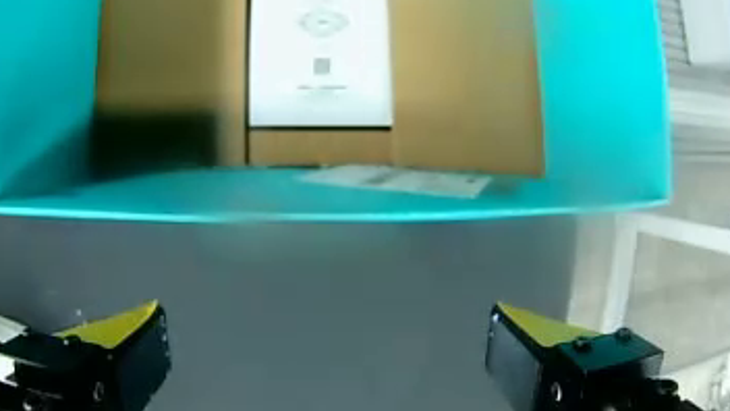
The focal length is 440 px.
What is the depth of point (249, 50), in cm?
34.4
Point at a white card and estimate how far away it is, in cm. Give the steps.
Position in the image: (318, 57)
Edge pixels: (249, 32), (388, 32)
Size in pixels = 388 - 249 = 139 px
Real size ≈ 11.3 cm
Distance from the camera = focal length * real size / size in pixels = 440 * 11.3 / 139 = 35.8 cm
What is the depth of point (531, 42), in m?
0.35
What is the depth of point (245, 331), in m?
0.35
